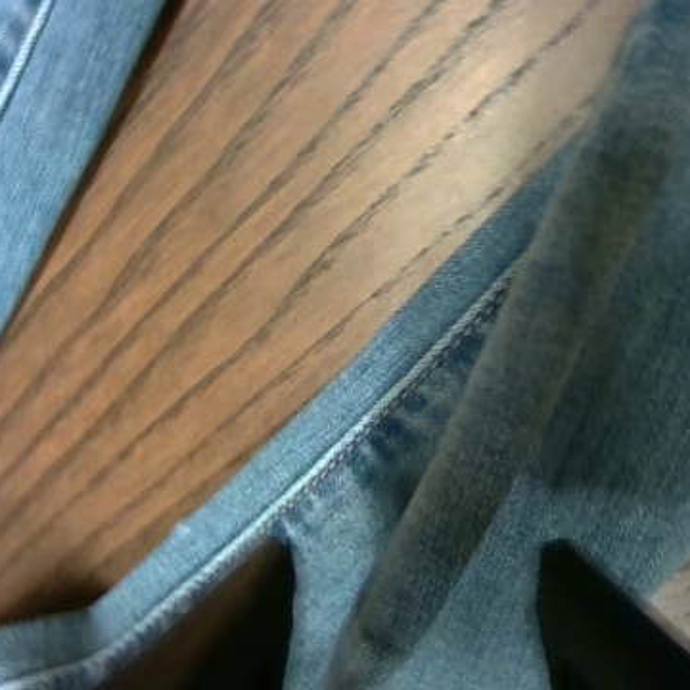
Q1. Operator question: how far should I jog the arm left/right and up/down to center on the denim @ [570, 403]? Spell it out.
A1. right by twenty-eight millimetres / up by fourteen millimetres

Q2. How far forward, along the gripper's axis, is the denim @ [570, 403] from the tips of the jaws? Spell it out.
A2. twenty-seven millimetres

